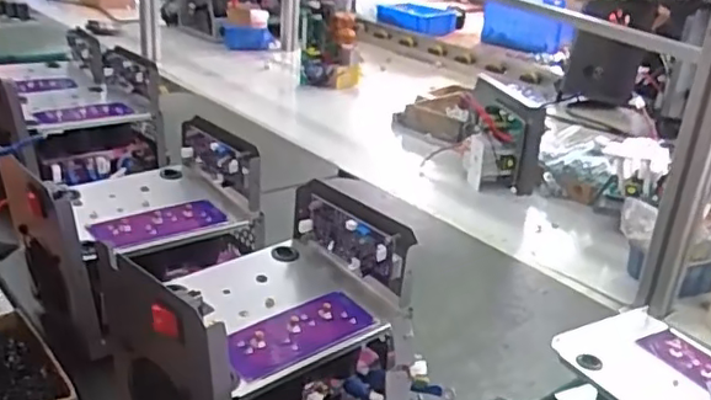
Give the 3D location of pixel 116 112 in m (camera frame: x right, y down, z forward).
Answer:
(-0.367, -0.134, 1.097)

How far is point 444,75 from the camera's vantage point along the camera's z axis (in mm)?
2413

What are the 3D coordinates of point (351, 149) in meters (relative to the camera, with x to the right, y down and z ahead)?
(-0.009, -0.112, 1.553)

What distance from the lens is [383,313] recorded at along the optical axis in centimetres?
61.8

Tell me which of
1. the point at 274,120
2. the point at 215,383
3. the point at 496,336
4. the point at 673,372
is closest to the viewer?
the point at 215,383

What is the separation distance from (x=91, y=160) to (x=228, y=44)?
4.064ft

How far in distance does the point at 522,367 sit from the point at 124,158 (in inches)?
27.85

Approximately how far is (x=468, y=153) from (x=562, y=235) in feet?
0.78

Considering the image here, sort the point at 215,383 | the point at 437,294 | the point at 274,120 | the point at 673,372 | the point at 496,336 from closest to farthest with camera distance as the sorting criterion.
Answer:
the point at 215,383, the point at 673,372, the point at 496,336, the point at 437,294, the point at 274,120

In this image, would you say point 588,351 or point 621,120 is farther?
point 621,120

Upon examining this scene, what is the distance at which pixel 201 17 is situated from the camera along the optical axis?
2340mm

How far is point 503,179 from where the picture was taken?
49.17 inches

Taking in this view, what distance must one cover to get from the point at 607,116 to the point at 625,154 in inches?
30.15

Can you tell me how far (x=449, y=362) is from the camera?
0.75 m

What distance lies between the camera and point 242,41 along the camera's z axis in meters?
2.15

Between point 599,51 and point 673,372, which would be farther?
point 599,51

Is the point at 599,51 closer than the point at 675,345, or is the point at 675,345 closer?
the point at 675,345

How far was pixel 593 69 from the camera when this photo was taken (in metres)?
1.83

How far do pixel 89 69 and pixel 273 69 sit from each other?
87.6 centimetres

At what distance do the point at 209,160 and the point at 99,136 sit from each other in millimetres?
323

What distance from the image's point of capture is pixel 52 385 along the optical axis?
0.64 meters

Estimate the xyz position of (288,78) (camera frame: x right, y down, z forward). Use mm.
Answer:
(-191, -349, 2021)

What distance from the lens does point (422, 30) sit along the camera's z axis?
279.3 centimetres
